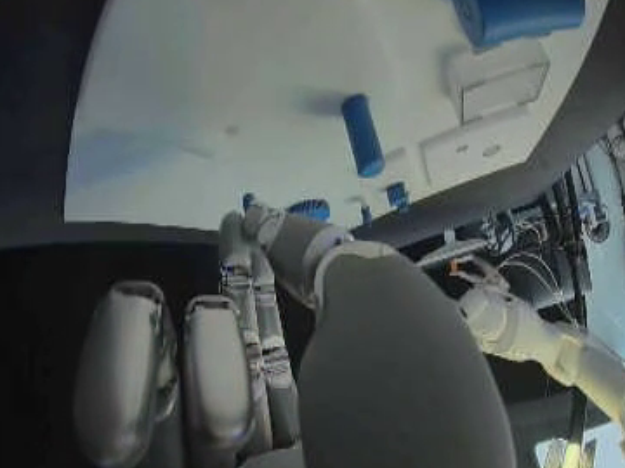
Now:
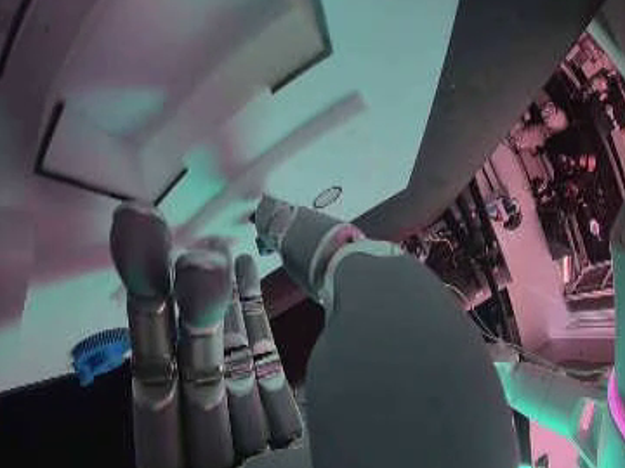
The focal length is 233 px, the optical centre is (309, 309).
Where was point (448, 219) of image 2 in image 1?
[544, 206]
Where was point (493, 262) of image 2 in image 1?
[578, 253]
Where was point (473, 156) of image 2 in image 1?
[571, 149]
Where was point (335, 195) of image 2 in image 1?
[493, 150]
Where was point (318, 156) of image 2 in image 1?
[498, 125]
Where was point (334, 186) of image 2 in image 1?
[495, 144]
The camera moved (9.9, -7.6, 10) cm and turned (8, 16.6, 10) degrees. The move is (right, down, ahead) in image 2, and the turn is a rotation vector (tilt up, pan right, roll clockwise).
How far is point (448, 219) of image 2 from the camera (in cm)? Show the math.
Same point in image 1: (544, 206)
Lens distortion: too large to triangulate
Depth by eye: about 58.2 cm
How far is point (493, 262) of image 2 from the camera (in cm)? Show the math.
Same point in image 1: (578, 253)
Lens distortion: too large to triangulate
Depth by eye: about 51.6 cm
